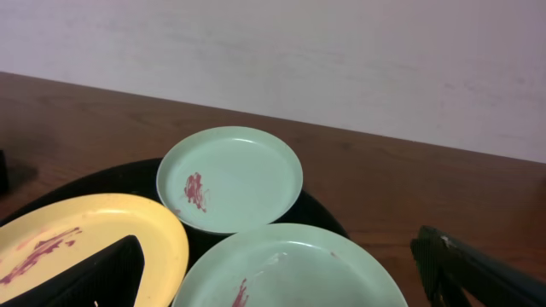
**Depth-wise, the point at (439, 239) or the point at (358, 263): which comes first?**
The point at (439, 239) sits closer.

**Please give distance of the point at (198, 123) from the point at (182, 196). In inches, please.**
It comes to 9.4 inches.

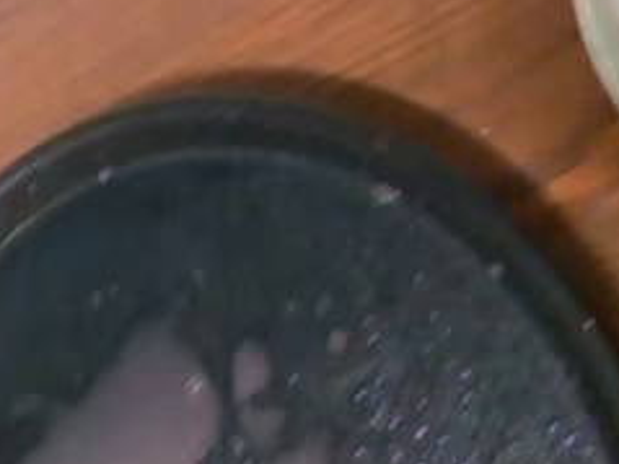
**Depth-wise, the point at (433, 193) or the point at (156, 130): which comes first?**
The point at (433, 193) sits closer.

**Please give distance of the point at (156, 130) from the point at (130, 444). In inches, please.**
It comes to 4.8 inches.

